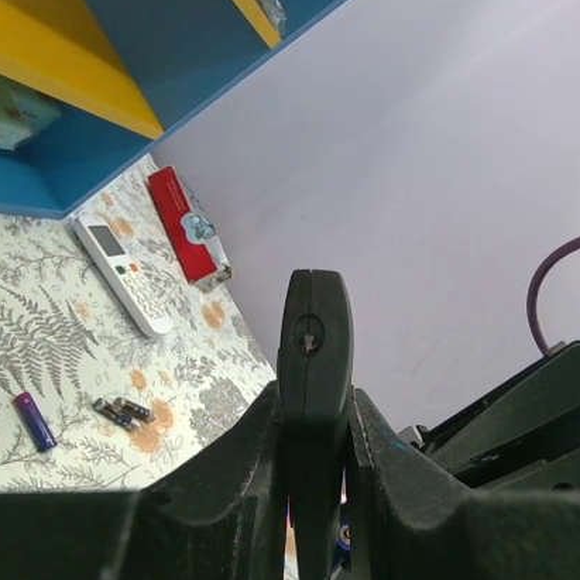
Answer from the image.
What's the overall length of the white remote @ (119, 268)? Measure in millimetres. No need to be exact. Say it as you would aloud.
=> One hundred forty-three millimetres
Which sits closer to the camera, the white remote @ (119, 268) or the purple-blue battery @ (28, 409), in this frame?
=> The purple-blue battery
